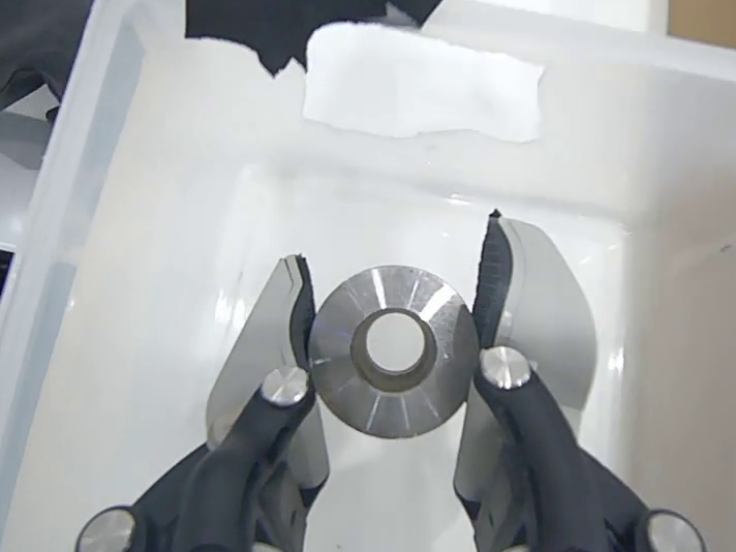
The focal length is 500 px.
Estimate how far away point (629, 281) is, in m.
0.21
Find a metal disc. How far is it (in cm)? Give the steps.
Location: (395, 387)
Edges: (372, 434), (413, 267)
Apparent size = sqrt((413 - 372)**2 + (434 - 267)**2) = 172 px
Physical size ~ 3.9 cm
Depth = focal length * physical size / apparent size = 500 * 3.9 / 172 = 11.3 cm
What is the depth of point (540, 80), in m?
0.14
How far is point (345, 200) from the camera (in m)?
0.21
